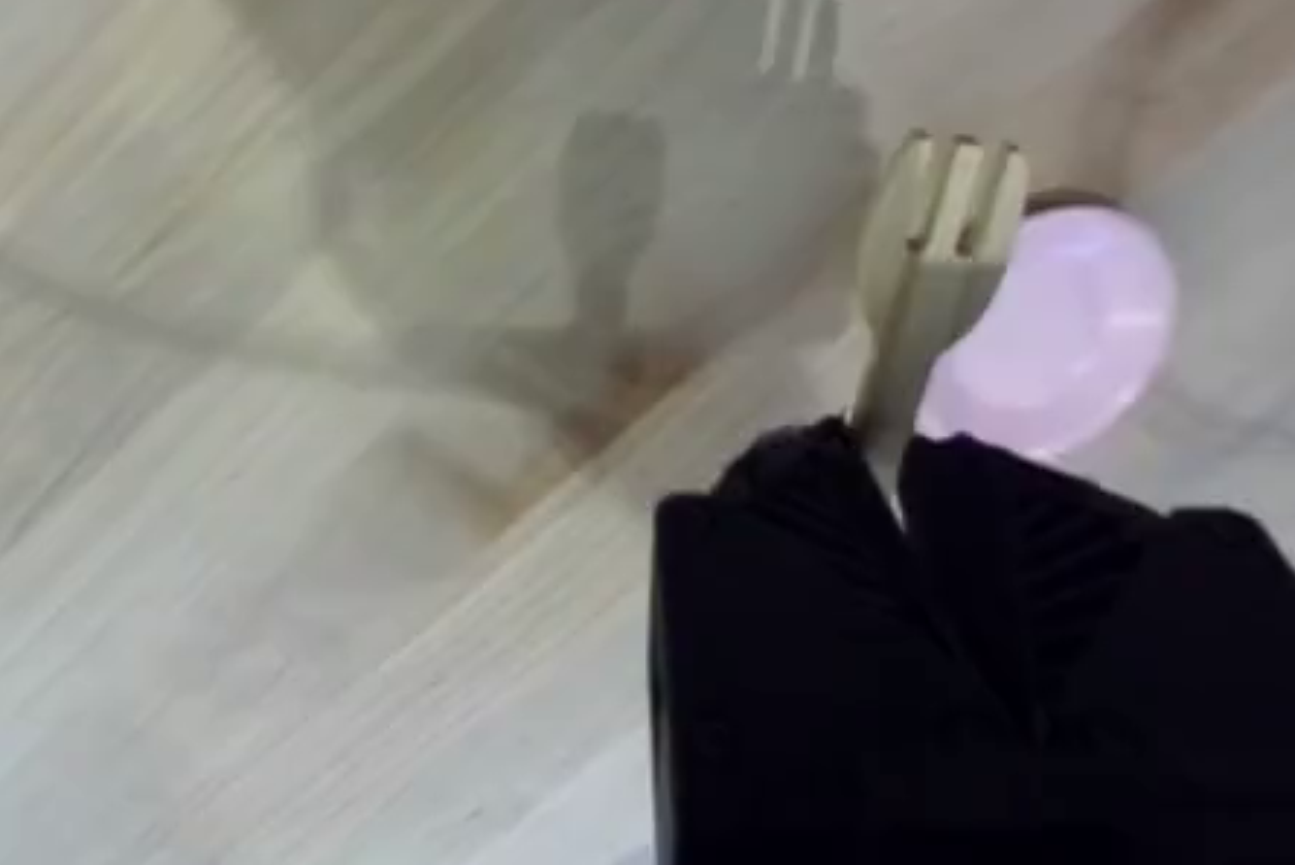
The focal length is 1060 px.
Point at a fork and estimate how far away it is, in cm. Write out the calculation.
Pixel: (923, 281)
Edge pixels: (857, 264), (984, 306)
Size in pixels = √((984 - 857)² + (306 - 264)²) = 134 px
True size ≈ 2.4 cm
Depth = focal length × true size / size in pixels = 1060 × 2.4 / 134 = 19.0 cm
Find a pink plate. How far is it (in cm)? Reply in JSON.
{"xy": [1060, 336], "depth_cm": 30.3}
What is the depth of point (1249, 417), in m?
0.34
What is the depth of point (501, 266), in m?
0.26
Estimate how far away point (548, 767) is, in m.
0.35
